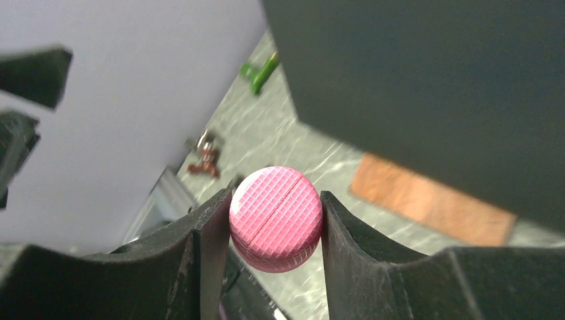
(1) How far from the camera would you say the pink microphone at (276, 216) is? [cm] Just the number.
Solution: 11.6
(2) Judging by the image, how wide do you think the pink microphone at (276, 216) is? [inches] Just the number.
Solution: 1.5
